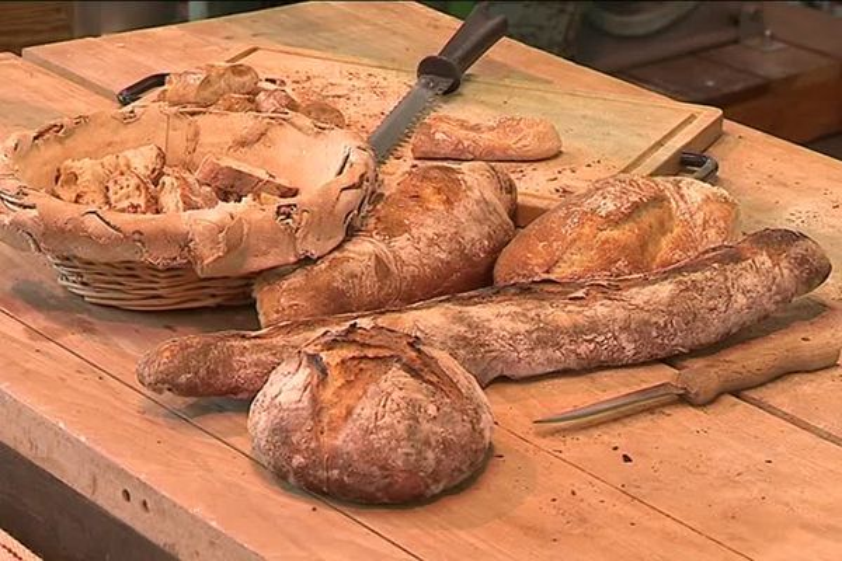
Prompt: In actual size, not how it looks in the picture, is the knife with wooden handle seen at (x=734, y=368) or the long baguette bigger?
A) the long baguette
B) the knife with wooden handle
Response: A

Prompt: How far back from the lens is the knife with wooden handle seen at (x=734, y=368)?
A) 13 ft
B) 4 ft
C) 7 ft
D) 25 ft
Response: C

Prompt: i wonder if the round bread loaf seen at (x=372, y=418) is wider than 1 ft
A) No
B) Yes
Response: A

